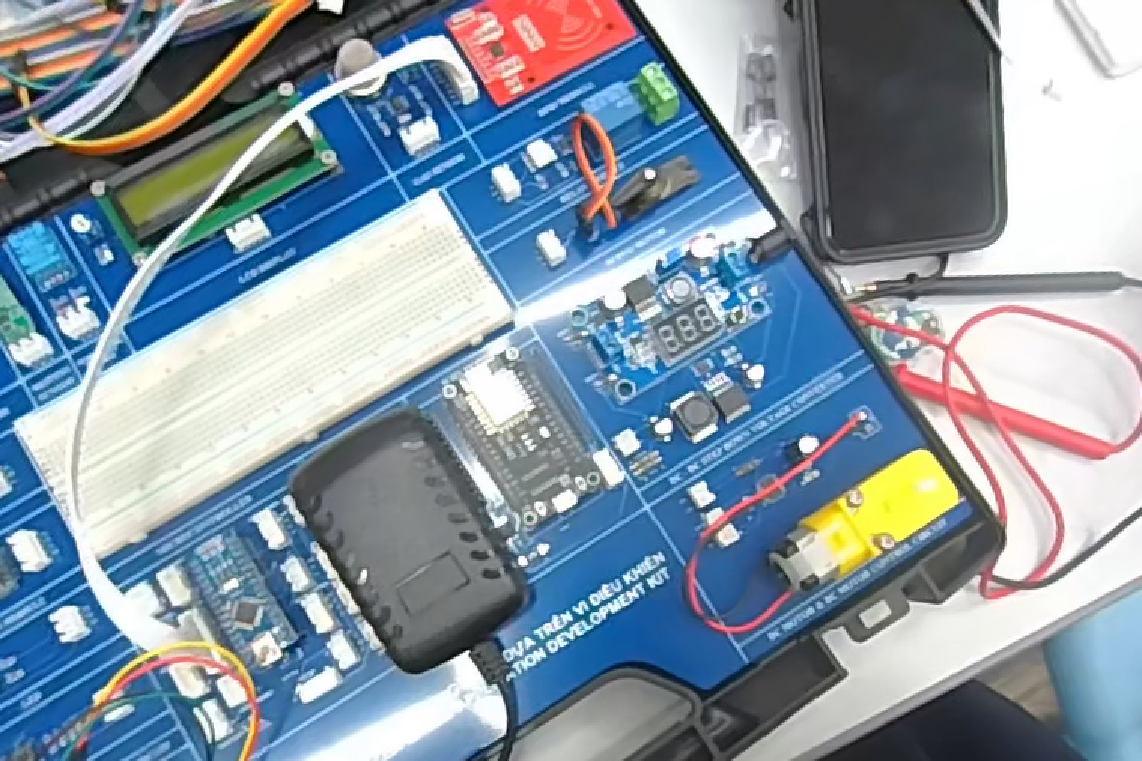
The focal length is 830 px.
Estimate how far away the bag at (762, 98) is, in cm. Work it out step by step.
Opposite edges: (752, 34), (777, 181)
True size: about 6.4 cm
Size in pixels = sqrt((777 - 752)^2 + (181 - 34)^2) = 149 px
Depth = focal length * true size / size in pixels = 830 * 6.4 / 149 = 35.7 cm
